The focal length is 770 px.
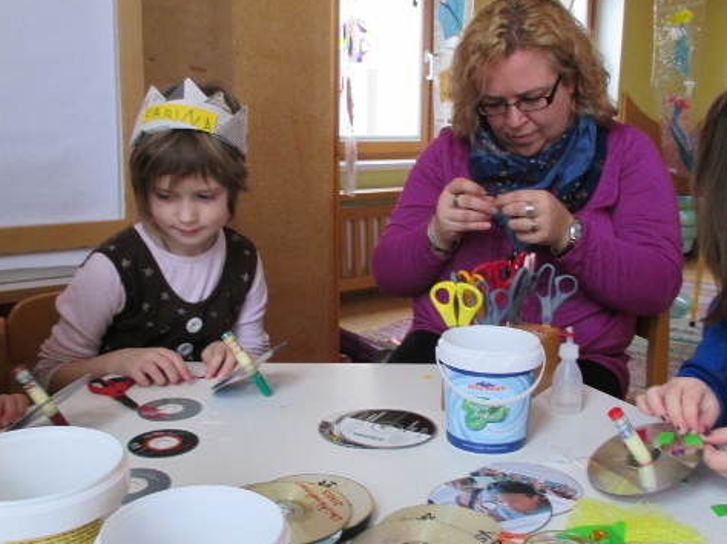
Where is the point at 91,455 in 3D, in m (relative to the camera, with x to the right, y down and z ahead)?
(-0.21, 0.14, 0.59)

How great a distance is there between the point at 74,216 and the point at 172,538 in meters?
1.39

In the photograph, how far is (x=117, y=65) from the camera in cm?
176

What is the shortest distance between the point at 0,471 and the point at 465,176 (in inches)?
46.1

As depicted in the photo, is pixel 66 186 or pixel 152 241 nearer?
pixel 152 241

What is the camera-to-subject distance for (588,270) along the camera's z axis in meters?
1.34

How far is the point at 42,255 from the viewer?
1709 millimetres

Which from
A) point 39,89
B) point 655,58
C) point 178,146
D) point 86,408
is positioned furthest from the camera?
point 655,58

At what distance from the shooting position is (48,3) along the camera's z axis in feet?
5.43

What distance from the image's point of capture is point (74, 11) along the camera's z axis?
1692 mm

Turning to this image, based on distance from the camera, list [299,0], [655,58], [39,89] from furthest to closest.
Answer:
[655,58] → [299,0] → [39,89]

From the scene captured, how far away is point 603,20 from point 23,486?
5.36 meters

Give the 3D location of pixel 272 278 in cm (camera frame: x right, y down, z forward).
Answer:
(-25, 2, 214)

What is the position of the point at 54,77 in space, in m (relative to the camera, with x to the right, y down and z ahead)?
(-0.67, -0.42, 1.68)

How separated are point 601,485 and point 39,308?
1.01m

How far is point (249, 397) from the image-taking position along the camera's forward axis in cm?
105

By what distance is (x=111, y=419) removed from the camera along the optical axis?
0.98 meters

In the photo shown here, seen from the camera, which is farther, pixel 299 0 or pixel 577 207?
pixel 299 0

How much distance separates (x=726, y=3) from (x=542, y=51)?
4.63m

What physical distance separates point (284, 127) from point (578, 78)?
86cm

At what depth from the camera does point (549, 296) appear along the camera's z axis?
1.21 meters

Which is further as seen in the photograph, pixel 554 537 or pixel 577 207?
pixel 577 207

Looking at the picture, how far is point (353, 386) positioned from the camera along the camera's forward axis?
43.3 inches
